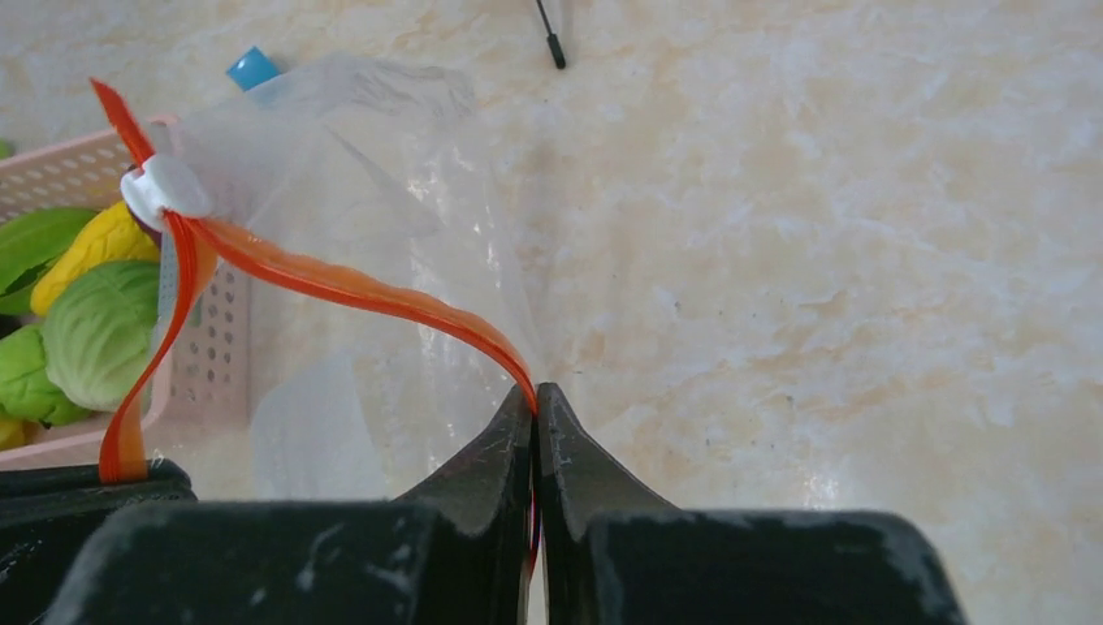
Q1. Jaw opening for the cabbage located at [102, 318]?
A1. 0.066 m

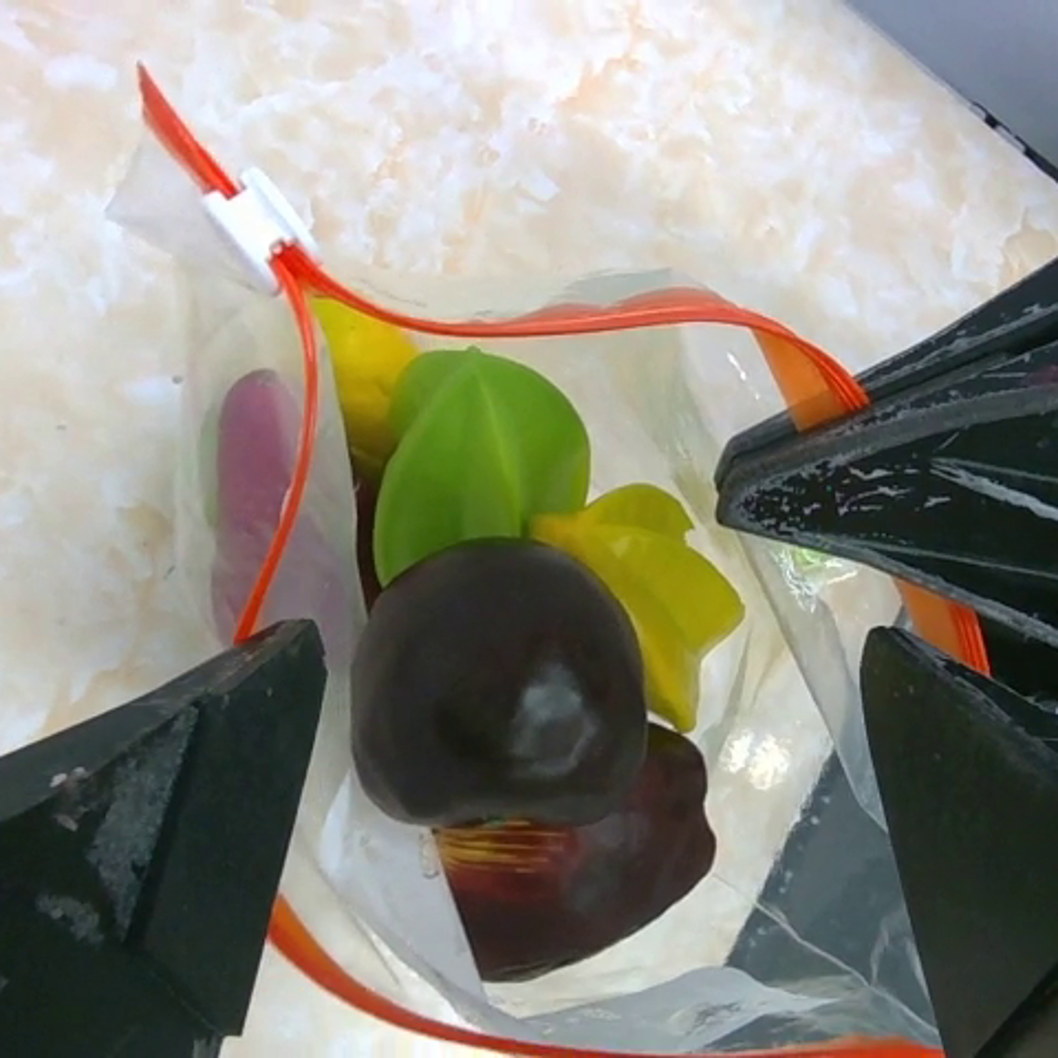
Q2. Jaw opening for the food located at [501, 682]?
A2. 0.058 m

